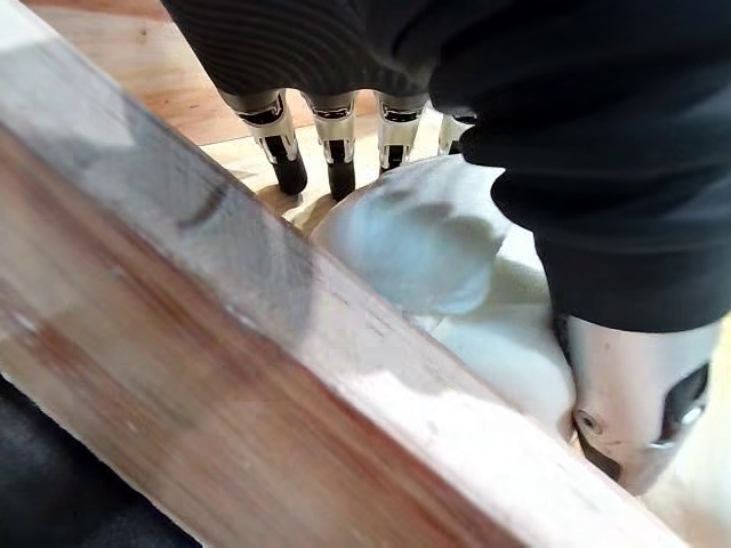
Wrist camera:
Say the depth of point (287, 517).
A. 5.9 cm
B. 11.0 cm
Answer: A
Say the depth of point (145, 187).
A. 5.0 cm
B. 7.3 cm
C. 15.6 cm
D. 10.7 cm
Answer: A
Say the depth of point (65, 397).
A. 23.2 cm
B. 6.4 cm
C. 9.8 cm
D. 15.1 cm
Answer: B
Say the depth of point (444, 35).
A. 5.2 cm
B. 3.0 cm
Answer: A
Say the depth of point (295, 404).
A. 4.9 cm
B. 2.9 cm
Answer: A
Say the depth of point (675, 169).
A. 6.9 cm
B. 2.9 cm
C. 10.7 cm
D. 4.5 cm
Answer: D
